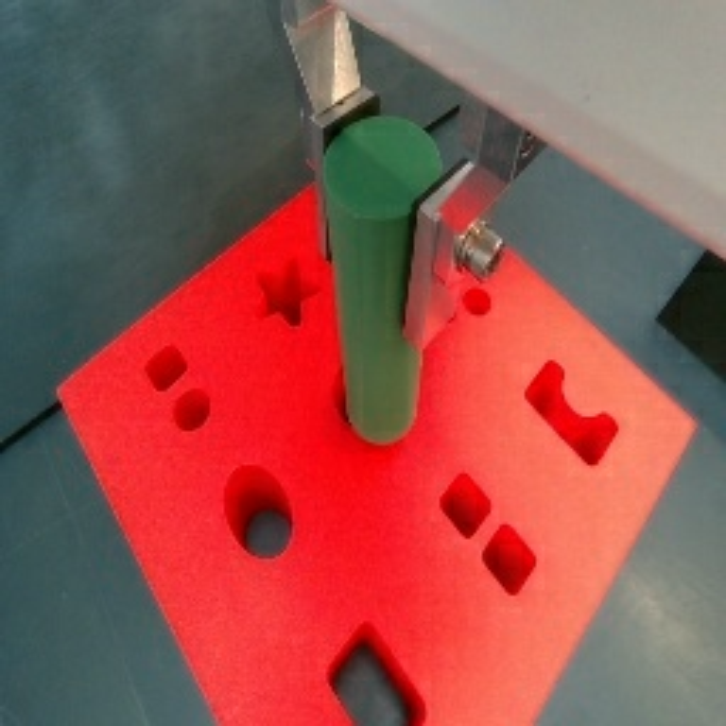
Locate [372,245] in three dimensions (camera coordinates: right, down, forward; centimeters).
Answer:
(0.5, -2.4, 11.8)

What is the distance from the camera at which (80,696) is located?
211 mm

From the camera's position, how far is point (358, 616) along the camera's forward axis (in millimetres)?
182

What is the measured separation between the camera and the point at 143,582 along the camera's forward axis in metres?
0.23

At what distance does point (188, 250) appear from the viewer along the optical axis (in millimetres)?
296

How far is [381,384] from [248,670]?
0.327 feet

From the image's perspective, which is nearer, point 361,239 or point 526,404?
point 361,239

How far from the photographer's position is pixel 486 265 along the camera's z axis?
0.342 feet

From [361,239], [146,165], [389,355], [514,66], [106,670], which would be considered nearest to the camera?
[514,66]

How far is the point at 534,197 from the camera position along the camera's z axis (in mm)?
355

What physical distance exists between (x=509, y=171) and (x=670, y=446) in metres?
0.18

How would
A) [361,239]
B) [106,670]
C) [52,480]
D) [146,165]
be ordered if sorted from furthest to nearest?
[146,165]
[52,480]
[106,670]
[361,239]

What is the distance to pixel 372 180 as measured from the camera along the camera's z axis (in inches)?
4.69

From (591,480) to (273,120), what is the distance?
0.861 feet

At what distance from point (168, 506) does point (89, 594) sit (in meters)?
0.07

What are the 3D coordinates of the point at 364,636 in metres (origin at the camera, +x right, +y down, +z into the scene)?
(0.004, 0.091, 0.198)

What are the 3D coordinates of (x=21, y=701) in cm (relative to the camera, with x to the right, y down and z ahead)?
(-15.8, 12.0, 21.0)

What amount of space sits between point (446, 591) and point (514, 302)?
0.416 feet

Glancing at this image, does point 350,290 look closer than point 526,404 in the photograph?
Yes

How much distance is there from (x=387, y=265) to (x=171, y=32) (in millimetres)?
240

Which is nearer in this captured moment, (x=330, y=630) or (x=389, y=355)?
(x=389, y=355)

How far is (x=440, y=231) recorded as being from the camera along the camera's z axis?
0.11 m

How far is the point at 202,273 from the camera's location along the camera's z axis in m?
0.26
